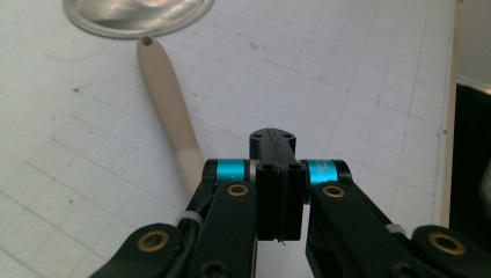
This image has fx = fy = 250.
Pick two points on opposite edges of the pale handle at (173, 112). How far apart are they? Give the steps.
Physical size: about 1.9 cm
Endpoints: (159, 118), (186, 108)
Size in the image = sqrt((186 - 159)^2 + (118 - 108)^2) = 29 px
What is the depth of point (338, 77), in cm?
20.7
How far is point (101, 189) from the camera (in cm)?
15.1
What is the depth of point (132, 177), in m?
0.155
